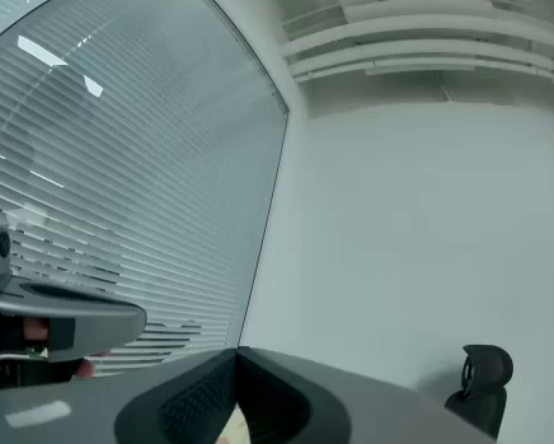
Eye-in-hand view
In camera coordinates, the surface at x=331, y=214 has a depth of 44.8 inches.
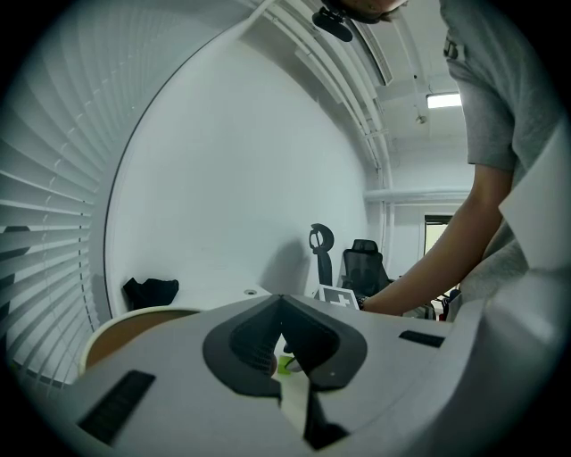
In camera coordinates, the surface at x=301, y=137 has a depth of 41.3 inches.
